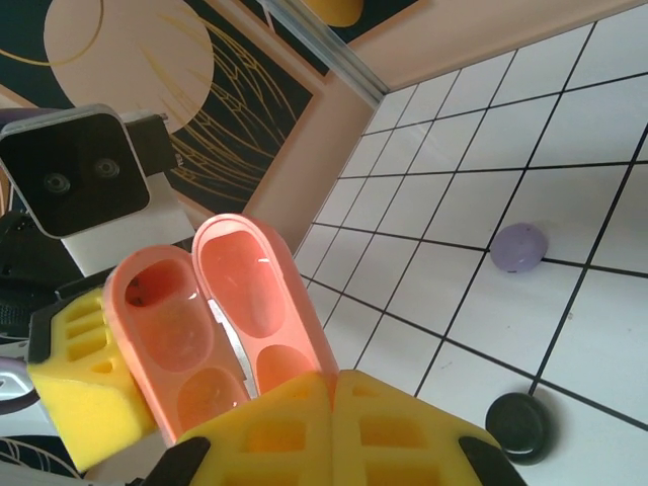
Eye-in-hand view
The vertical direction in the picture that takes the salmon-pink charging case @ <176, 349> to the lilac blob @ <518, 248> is up.
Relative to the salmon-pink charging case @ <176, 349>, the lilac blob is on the right in the image.
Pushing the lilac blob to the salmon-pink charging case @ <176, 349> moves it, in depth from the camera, closer
